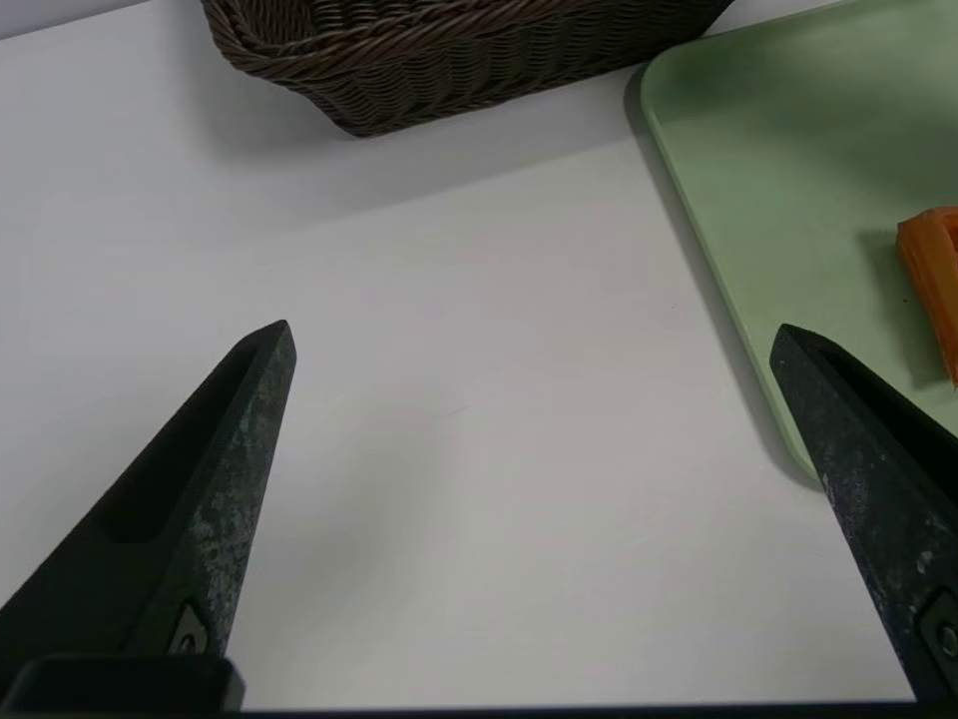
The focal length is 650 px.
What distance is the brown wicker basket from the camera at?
29.7 cm

